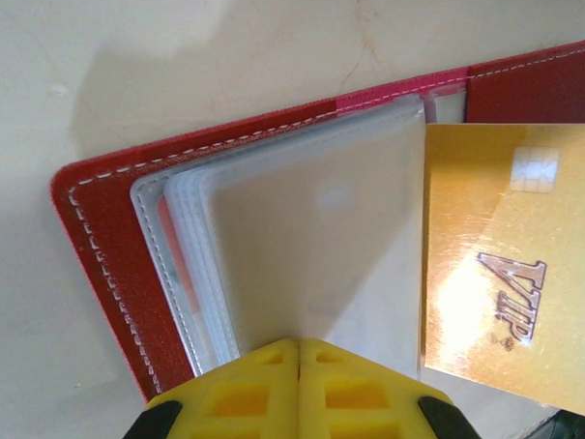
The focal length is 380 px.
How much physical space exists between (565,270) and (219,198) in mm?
79

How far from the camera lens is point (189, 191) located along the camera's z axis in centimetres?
6.8

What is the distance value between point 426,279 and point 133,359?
0.08 meters

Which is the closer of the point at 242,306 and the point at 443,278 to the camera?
the point at 242,306

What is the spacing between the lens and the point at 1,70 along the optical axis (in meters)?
0.06

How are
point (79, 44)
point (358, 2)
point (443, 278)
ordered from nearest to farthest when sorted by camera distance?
1. point (79, 44)
2. point (358, 2)
3. point (443, 278)

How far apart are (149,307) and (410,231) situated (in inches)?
2.54

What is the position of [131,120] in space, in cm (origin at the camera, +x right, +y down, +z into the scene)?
(-2.9, -1.8, 6.9)

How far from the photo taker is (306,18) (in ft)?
0.25

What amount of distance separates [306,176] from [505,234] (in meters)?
0.05

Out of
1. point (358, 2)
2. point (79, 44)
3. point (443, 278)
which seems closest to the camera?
point (79, 44)

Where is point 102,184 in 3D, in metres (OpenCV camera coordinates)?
(-0.033, -0.006, 0.067)

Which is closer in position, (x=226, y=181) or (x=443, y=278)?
(x=226, y=181)

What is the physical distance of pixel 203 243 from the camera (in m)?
0.07

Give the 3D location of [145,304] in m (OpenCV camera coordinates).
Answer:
(-0.030, 0.017, 0.077)

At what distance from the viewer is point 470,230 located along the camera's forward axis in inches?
3.79

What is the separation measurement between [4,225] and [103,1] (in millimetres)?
41

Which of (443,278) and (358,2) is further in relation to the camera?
(443,278)

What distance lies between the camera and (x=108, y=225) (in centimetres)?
6.9

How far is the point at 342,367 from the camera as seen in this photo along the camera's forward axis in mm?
75

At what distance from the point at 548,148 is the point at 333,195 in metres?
0.05

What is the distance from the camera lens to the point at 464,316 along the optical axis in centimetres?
10.8

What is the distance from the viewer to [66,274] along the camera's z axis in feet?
0.24
